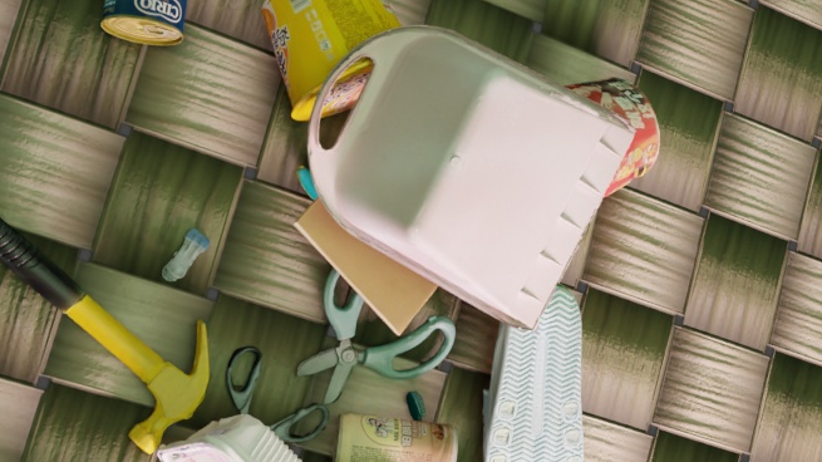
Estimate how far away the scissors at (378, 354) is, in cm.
114.1
